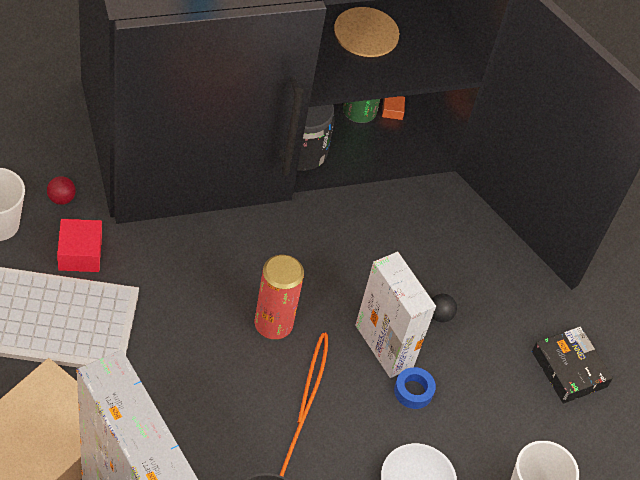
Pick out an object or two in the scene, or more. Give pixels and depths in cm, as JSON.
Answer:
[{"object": "ball", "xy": [61, 190], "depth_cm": 182.9}, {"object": "can", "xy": [278, 296], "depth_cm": 168.4}]

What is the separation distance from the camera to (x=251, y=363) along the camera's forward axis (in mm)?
1750

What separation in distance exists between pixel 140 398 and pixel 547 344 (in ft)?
2.128

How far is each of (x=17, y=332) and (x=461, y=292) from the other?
2.020 feet

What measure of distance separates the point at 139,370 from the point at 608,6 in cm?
106.2

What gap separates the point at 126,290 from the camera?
1771 mm

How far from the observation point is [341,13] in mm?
1859

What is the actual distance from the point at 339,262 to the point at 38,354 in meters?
0.441

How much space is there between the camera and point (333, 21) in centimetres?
185.3

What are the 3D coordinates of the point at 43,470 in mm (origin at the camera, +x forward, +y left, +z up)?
(1559, 329, -274)

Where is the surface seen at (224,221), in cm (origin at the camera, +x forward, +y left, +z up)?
(187.8, 13.7, 2.7)

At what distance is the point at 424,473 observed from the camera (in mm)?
1684

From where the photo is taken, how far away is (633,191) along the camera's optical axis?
79.07 inches

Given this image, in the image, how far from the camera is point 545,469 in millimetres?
1646

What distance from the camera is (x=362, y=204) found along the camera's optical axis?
1.928m

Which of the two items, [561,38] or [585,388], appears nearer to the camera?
[561,38]
